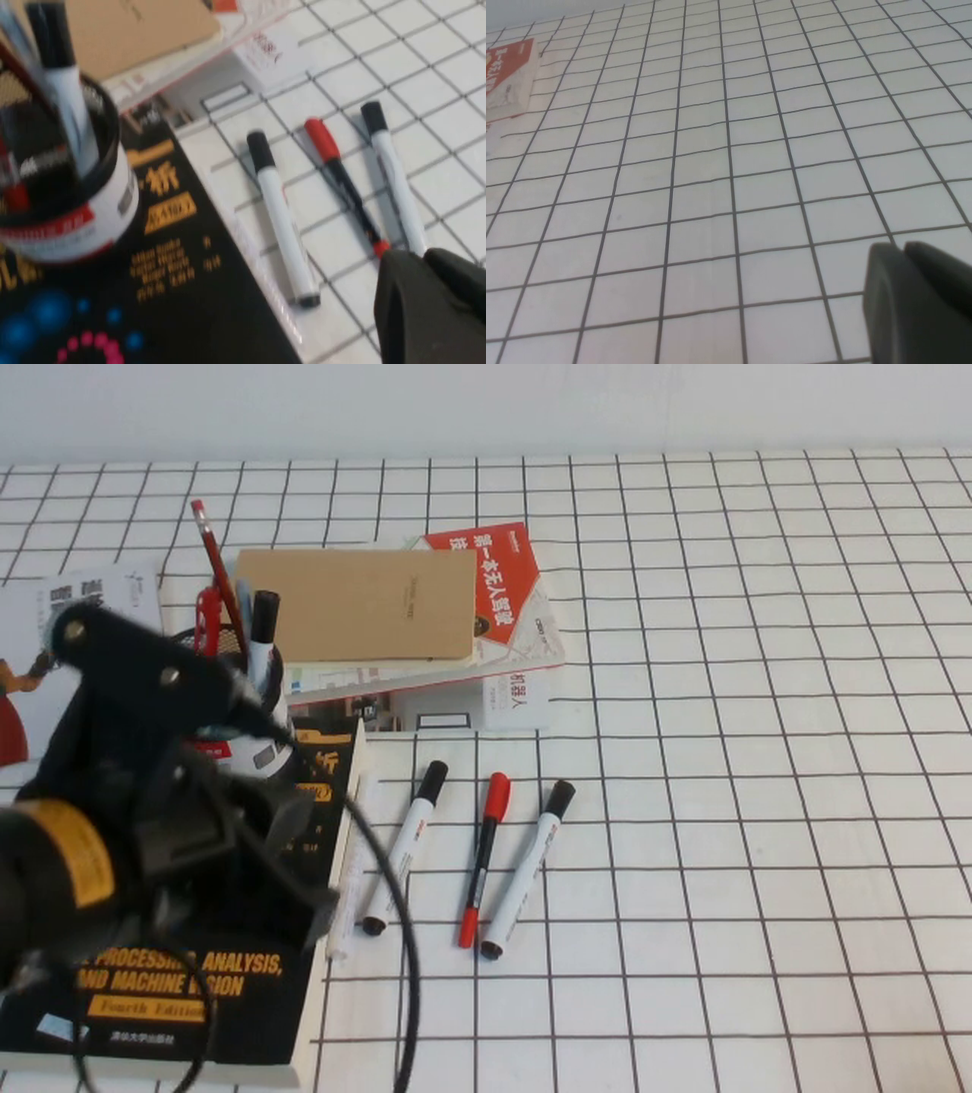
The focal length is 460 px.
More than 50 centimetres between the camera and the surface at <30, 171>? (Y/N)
N
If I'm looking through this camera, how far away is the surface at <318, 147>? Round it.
The surface at <318, 147> appears at a camera distance of 34 centimetres.
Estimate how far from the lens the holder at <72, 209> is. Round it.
The holder at <72, 209> has a depth from the camera of 21 centimetres.
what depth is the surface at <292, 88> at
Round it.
The surface at <292, 88> lies at roughly 38 centimetres from the camera.
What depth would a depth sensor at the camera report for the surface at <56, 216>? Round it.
The surface at <56, 216> is at a depth of 20 centimetres.
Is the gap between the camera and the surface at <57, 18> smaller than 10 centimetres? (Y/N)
N
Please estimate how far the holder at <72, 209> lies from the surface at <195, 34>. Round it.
distance from the holder at <72, 209> to the surface at <195, 34> is roughly 21 centimetres
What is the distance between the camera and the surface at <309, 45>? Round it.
The distance from the camera to the surface at <309, 45> is 40 centimetres.
